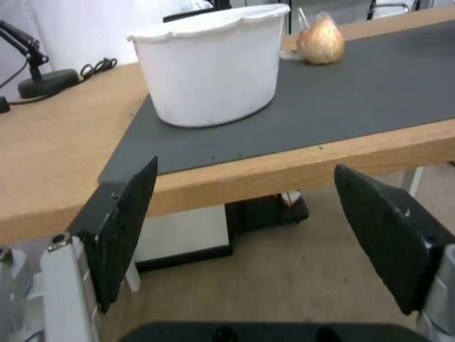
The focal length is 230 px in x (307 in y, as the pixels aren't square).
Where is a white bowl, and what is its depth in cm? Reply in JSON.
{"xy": [209, 64], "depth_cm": 25.3}
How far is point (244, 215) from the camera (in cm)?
131.2
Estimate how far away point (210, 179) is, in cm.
22.2
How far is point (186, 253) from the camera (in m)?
1.161
